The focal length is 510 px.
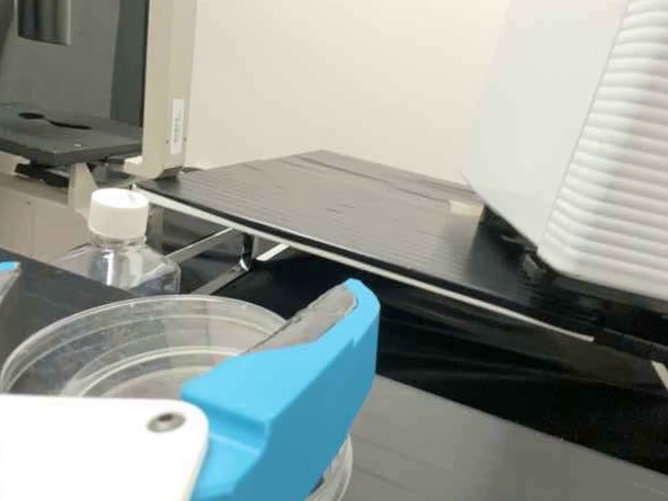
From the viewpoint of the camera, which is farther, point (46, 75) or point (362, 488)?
point (46, 75)

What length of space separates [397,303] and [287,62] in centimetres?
61.3

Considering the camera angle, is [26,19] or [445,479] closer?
[445,479]

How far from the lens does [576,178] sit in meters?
0.312

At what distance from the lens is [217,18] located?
1.124 meters

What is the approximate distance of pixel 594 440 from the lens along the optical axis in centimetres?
52.5

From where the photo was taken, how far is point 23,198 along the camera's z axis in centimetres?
54.1

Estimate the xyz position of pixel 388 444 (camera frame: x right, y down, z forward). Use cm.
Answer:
(2.0, 7.3, 19.4)

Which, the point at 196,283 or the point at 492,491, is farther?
the point at 196,283

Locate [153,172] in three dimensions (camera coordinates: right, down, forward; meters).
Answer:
(-0.191, -0.082, 0.535)

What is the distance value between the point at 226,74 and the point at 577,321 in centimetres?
98.9

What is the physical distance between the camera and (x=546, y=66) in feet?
1.377

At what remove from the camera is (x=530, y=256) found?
0.378 metres

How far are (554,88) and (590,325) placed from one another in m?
0.179

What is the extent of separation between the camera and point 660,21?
264 millimetres

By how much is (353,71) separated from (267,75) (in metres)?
0.196

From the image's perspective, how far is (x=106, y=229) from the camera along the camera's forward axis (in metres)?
0.404

